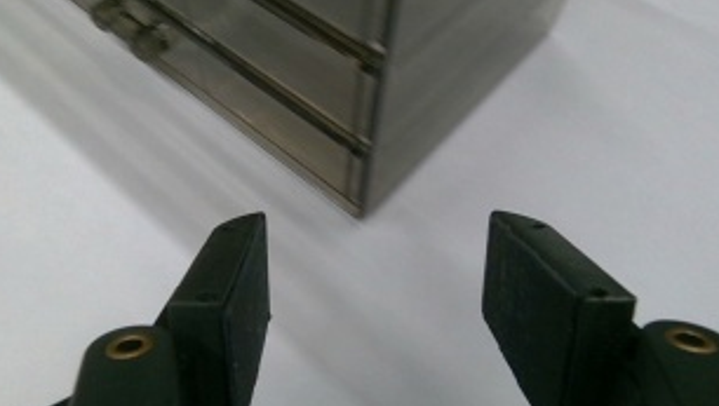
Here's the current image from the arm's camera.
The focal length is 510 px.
What's the distance from my viewpoint to point (62, 92)? In mm, please. Around 203 millimeters.
What's the distance from my viewpoint to point (560, 153)? In mm, please. Around 202 millimeters.
What's the distance from my viewpoint to point (433, 38)? In mm, please. Around 136 millimeters.
What's the distance from my viewpoint to point (684, 371)? In mm, please. Around 61 millimeters.
What's the distance from my viewpoint to point (633, 137)? In mm, please. Around 210 millimeters.
What's the distance from my viewpoint to point (168, 149)? In mm, please. Around 192 millimeters.
I'd like the distance from the camera to point (670, 186). In mm, please. 197 millimeters, roughly.
